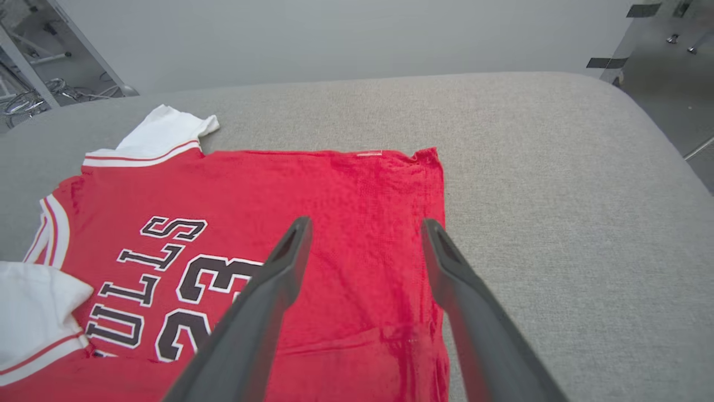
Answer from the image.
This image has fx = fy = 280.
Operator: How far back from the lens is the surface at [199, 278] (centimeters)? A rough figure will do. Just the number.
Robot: 24
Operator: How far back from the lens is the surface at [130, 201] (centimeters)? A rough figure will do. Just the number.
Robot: 30
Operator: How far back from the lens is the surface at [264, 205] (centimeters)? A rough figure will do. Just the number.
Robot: 27
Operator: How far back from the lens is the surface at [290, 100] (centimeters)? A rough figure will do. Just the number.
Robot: 39
